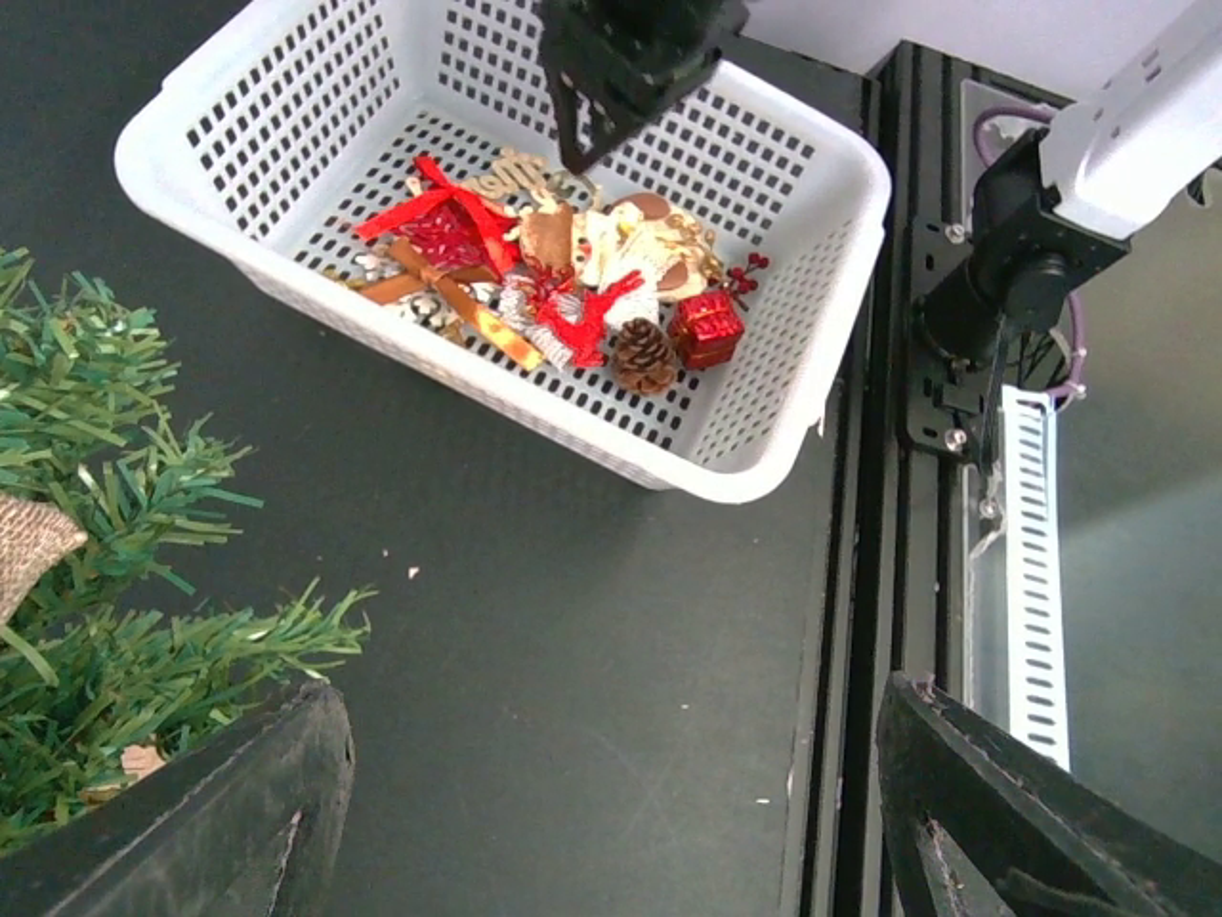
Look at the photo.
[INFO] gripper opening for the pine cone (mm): 44
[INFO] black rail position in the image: 869,574
